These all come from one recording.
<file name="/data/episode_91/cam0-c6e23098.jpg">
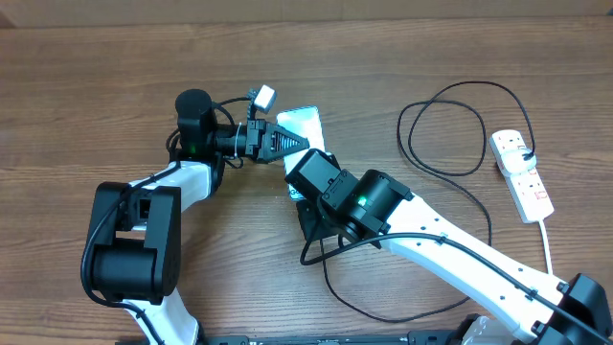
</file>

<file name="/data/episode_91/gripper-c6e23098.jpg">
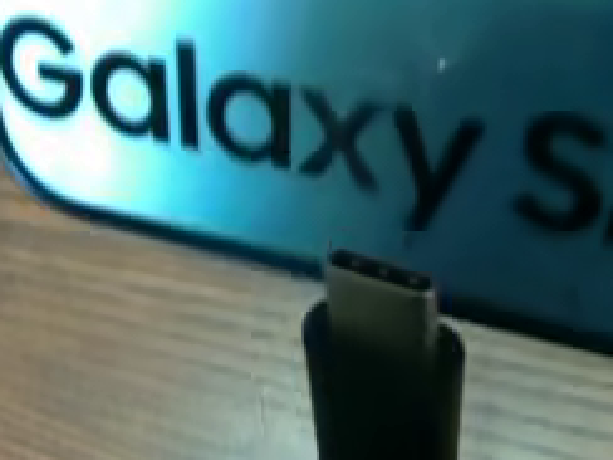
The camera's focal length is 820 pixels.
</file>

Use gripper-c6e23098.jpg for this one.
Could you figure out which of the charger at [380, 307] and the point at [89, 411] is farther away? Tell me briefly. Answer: I'd go with the point at [89, 411].
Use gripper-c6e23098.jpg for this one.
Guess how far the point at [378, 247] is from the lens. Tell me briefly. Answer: 6.4cm.
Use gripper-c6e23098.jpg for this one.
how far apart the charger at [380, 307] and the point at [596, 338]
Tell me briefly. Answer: About 1.7cm apart.
